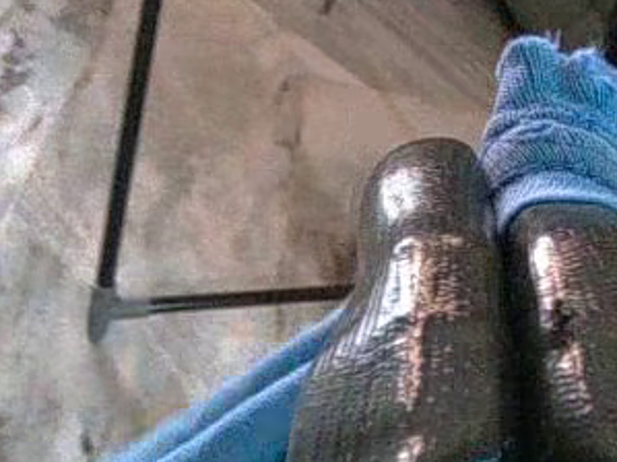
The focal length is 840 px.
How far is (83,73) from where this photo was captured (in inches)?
43.01

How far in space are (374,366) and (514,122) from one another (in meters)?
0.041

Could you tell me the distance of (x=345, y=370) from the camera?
6.7 centimetres

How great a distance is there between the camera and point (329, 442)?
0.208ft

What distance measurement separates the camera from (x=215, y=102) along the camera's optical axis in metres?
1.154

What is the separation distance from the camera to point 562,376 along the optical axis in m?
0.061

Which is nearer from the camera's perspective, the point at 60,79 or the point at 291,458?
the point at 291,458

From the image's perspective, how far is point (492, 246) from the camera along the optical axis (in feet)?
0.255

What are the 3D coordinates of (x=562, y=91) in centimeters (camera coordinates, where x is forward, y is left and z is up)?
(9.2, -2.9, 1.6)

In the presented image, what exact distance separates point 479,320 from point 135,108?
725 millimetres

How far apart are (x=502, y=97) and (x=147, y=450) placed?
0.227 ft

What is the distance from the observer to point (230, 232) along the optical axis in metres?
1.028

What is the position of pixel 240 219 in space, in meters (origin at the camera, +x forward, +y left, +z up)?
(1.047, 0.081, 0.016)

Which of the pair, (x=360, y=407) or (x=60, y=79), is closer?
(x=360, y=407)

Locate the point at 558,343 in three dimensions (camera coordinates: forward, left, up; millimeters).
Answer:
(63, -19, -9)

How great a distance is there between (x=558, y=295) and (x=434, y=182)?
0.024 metres

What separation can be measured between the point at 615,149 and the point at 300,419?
4.7 cm

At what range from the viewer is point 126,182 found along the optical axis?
0.799 m

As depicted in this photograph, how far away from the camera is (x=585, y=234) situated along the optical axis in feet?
0.241

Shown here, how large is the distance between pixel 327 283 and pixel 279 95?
322 millimetres
